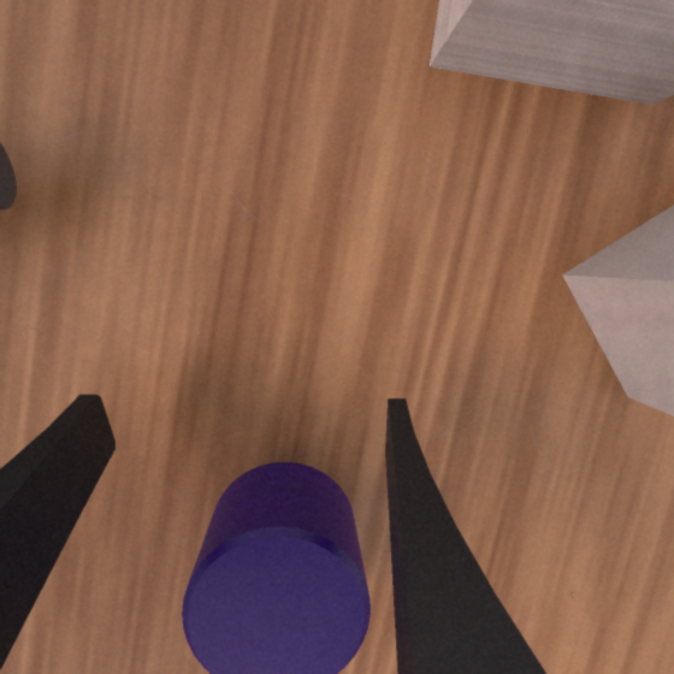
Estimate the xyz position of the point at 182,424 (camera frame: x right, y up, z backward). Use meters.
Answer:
(-0.041, -0.023, -0.130)

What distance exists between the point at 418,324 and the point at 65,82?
0.102 meters

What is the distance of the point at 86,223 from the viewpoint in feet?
0.395

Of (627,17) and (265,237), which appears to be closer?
(627,17)

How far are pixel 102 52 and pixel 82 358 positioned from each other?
0.073 metres

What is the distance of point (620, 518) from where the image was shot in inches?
5.61

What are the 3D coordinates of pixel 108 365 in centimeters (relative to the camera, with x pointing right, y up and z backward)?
(-5.8, -0.7, -12.6)

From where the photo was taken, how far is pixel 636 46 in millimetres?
98

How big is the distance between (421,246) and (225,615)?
95mm

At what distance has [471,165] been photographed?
0.124m

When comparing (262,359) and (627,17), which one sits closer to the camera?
(627,17)

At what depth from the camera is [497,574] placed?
143 millimetres

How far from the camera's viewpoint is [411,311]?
12.9cm

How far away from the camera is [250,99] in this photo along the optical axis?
0.119 metres

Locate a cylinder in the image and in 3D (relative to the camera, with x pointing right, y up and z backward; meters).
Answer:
(278, 578), at (-0.012, -0.049, -0.100)

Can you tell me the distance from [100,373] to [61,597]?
0.064 m

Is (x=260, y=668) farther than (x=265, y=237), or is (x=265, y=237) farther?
(x=265, y=237)

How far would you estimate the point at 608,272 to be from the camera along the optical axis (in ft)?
0.369
